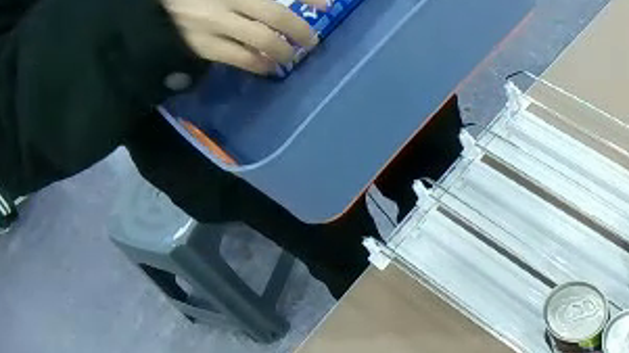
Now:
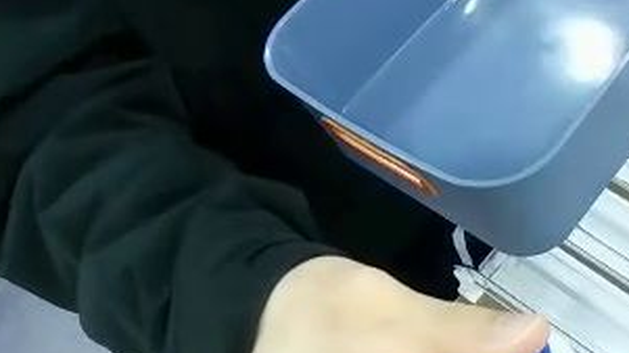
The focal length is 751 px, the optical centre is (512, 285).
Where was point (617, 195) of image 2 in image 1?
[505, 177]
